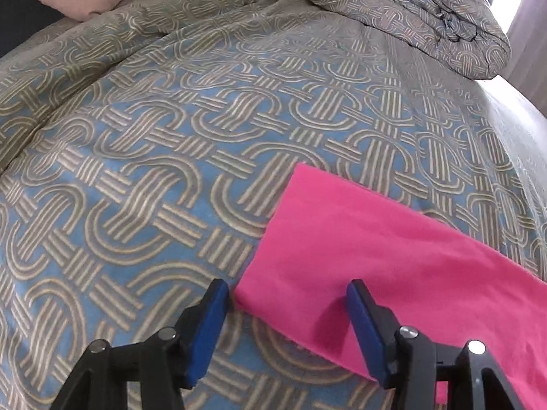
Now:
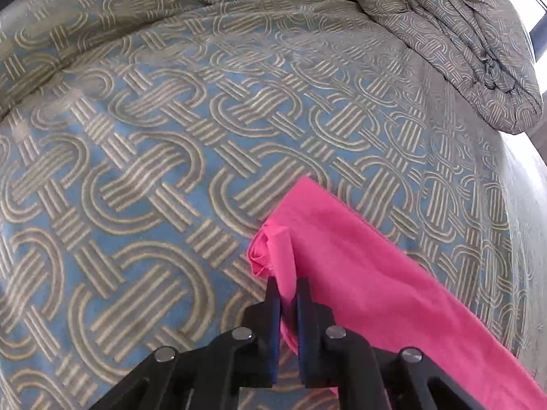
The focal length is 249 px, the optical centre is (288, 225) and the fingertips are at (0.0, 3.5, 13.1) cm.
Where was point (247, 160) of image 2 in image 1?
[241, 163]
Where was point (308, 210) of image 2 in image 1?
[314, 195]
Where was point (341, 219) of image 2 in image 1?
[348, 196]
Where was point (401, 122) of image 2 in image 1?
[379, 93]
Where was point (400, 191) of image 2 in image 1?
[398, 156]
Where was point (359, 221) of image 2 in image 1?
[368, 194]
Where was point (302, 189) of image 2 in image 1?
[303, 177]
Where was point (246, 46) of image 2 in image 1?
[212, 63]
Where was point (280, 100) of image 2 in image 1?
[258, 102]
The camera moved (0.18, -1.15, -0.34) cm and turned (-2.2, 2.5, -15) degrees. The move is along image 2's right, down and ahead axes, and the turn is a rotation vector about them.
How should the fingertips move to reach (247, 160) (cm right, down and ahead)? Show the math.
Match in image 1: (241, 163)
Lens distortion: small
Corrected for the turn = (241, 163) rotated by (2.2, -2.5, 15) degrees = (249, 141)
Shift in y = 141 - 160 = -19 px
Pixels from centre = 141 - 225 = -84 px
Depth = (focal length · move down - pixels from centre · move ahead) / shift = (249 · (-1.15) - (-84) · (-0.34)) / (-19) = (-286.35 - 28.56) / (-19) = -314.91 / (-19) = 16.6 cm
Right of the camera ≈ -2.8 cm
Down from the camera ≈ -4.5 cm
Offset = (right, down, depth) - fingertips = (-2.8, -4.5, 16.6) - (0.0, 3.5, 13.1) = (-2.8, -8.0, 3.5) cm
Between the fingers? no
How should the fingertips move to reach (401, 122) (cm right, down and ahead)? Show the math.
Match in image 1: (379, 93)
Lens distortion: too large to triangulate
Estimated depth ≈ 24.6 cm
Right of the camera ≈ 12.9 cm
Down from the camera ≈ -11.8 cm
Offset = (right, down, depth) - fingertips = (12.9, -11.8, 24.6) - (0.0, 3.5, 13.1) = (12.9, -15.3, 11.5) cm
Between the fingers? no
